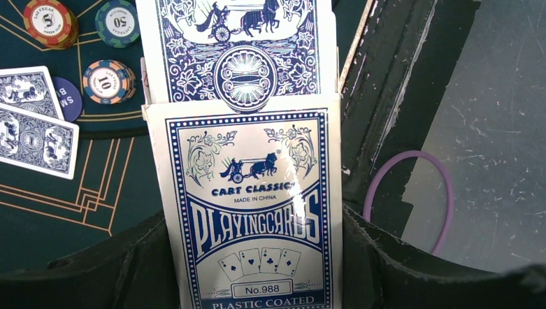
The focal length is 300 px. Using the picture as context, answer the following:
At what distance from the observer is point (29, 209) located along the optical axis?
32.3 cm

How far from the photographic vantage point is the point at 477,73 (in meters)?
0.332

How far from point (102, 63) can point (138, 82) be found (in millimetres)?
36

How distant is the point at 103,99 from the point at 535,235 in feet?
1.733

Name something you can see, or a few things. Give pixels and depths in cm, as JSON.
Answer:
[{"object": "box", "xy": [256, 214], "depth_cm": 10.7}, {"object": "card", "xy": [235, 40], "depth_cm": 9.8}]

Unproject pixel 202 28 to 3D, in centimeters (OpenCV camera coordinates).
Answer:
(-2.3, -4.1, 9.7)

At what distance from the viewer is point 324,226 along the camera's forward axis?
11.0 centimetres

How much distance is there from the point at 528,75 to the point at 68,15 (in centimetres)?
48.5

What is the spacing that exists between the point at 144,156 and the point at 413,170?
11.90 inches

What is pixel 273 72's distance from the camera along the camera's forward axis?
3.96 inches

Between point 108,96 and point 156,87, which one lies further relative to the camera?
point 108,96

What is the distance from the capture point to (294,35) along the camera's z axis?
0.100m

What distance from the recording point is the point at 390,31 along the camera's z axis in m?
0.319

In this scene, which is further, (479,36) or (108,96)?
(479,36)

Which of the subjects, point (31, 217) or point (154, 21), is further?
point (31, 217)

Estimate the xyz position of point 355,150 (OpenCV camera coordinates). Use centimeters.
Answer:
(9.4, -0.4, 33.9)

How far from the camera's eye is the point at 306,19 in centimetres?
10.0

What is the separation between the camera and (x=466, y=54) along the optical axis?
1.072 ft
